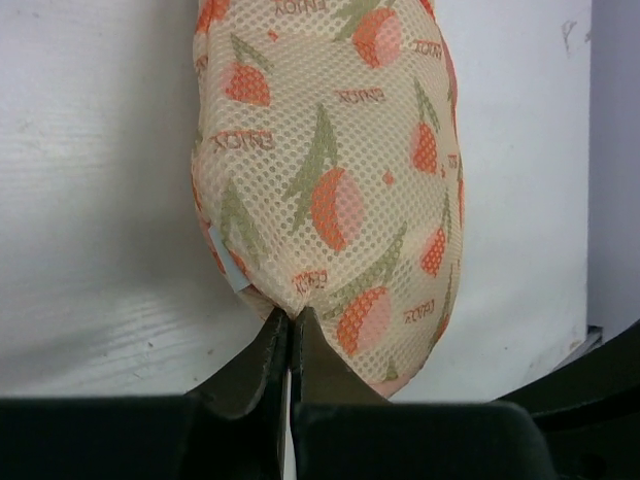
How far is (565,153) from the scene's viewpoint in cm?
51.6

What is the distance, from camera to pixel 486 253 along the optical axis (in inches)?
15.74

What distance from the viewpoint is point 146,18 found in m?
0.19

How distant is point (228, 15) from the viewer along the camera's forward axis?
15.2 centimetres

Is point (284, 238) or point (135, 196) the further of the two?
point (135, 196)

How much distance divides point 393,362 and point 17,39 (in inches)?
7.71

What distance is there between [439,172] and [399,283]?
0.177 ft

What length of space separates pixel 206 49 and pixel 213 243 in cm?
7.5

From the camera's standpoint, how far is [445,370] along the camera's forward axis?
364 mm

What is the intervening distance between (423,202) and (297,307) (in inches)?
2.87

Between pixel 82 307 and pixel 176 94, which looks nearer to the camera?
pixel 82 307

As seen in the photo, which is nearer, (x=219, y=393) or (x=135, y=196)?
(x=219, y=393)

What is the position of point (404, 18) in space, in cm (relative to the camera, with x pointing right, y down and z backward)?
(3.7, -9.8, -17.7)

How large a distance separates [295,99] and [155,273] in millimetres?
109

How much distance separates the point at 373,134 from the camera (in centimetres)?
15.8

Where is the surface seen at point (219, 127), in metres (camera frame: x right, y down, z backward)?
(-0.034, -0.038, -0.136)

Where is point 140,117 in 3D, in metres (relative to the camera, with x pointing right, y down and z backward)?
(-0.083, -0.057, -0.187)

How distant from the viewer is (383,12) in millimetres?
172

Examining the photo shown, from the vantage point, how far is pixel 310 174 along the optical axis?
0.14 metres

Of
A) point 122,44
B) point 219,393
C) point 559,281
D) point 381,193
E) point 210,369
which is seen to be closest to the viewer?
point 219,393

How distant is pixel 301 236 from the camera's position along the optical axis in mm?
140

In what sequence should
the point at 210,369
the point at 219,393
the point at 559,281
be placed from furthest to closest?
the point at 559,281, the point at 210,369, the point at 219,393

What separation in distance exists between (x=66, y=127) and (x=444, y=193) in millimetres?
165
